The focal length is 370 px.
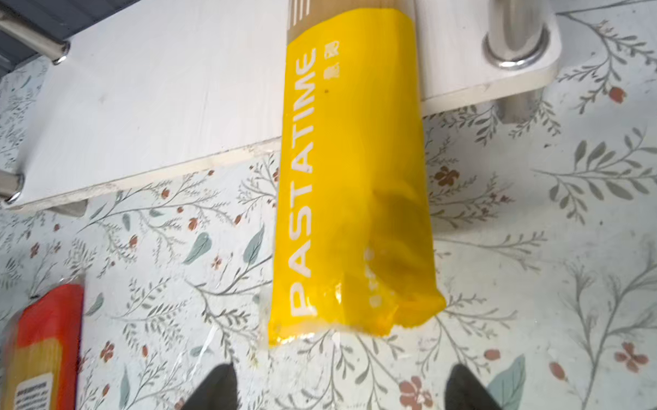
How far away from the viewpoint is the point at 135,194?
0.393m

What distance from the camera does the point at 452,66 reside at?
19.1 cm

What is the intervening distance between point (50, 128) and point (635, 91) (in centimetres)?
49.7

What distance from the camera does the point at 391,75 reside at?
0.176m

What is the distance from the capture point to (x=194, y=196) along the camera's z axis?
0.351 metres

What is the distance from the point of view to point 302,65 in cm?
20.1

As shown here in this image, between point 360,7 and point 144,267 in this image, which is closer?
point 360,7

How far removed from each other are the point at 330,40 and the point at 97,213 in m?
0.349

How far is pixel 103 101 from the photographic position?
0.350 metres

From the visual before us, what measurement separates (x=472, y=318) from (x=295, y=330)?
10.7cm

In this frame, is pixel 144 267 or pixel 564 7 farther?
pixel 144 267

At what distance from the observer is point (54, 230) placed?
44.5cm

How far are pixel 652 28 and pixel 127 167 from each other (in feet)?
1.233

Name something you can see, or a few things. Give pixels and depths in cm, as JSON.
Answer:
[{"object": "yellow bag", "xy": [348, 129], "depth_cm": 17.4}]

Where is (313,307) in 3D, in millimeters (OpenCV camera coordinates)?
(-6, 41, 163)

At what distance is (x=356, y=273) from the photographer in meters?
0.153

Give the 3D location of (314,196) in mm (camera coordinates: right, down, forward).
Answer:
(-7, -4, 173)

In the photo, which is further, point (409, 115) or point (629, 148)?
point (629, 148)
